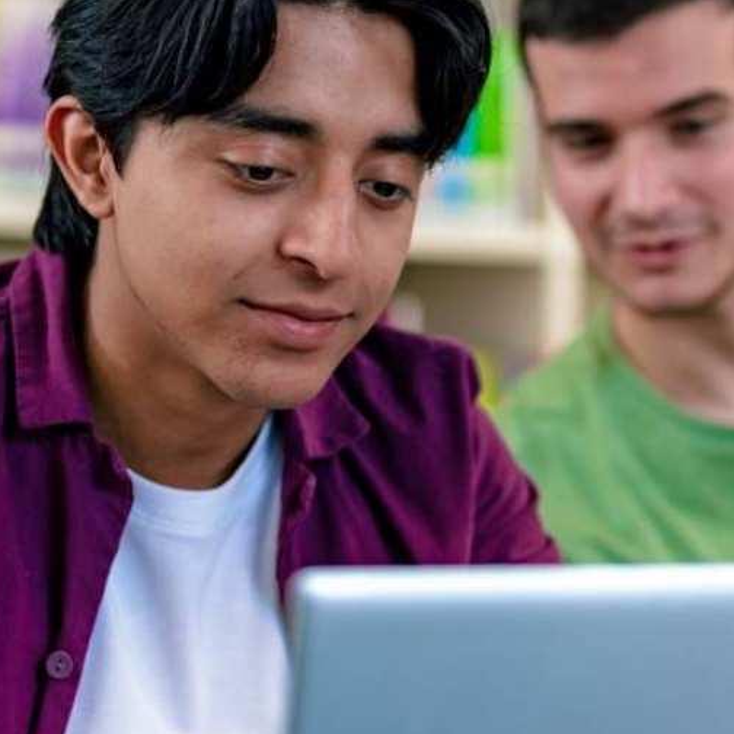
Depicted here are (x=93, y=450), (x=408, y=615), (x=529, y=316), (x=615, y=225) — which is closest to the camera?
(x=408, y=615)

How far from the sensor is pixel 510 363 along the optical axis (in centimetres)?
318

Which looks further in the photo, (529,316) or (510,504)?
(529,316)

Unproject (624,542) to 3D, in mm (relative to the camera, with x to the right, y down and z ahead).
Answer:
(228, 156, 2226)

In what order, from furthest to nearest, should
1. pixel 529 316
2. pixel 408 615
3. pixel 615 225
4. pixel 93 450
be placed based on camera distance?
pixel 529 316
pixel 615 225
pixel 93 450
pixel 408 615

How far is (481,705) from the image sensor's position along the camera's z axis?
83 cm

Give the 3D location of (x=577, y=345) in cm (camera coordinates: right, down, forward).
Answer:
(20, -2, 238)

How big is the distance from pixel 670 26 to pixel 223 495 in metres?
0.89

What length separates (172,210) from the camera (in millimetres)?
1430

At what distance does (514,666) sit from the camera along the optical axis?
2.72 feet

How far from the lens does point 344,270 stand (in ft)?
4.64

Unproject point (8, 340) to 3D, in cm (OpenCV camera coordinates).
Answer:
(-21, -2, 150)

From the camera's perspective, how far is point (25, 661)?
1436mm

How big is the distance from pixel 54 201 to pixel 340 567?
0.29 meters

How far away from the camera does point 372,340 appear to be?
1712mm

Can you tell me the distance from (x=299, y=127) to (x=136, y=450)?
0.26 m

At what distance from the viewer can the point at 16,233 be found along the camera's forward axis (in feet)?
9.50

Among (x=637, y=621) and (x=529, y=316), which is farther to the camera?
(x=529, y=316)

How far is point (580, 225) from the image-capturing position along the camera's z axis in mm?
2335

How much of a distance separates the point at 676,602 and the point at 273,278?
0.61 metres

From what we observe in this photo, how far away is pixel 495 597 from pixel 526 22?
5.18 feet

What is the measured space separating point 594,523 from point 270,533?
714 mm

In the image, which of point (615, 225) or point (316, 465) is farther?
point (615, 225)
